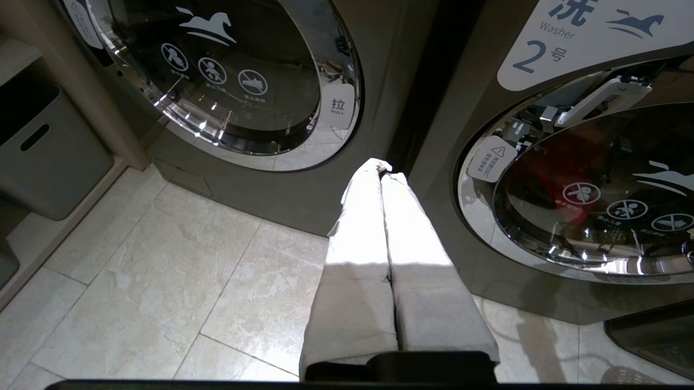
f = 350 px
Query: Find the depth of the grey bin near (49, 157). Report lengths in millimetres.
Result: 948 mm
Query: Of point (673, 54) and point (324, 168), which is a longer way from the camera?
Result: Point (324, 168)
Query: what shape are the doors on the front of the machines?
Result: they're round
Query: How far is point (521, 59) from me, looking through this camera? Report lengths in millimetres.
Result: 425 mm
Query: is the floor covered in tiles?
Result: yes, the floor is made of light-coloured tiles.
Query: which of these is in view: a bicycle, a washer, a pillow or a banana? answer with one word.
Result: washer
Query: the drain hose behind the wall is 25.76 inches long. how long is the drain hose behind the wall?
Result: 25.76 inches
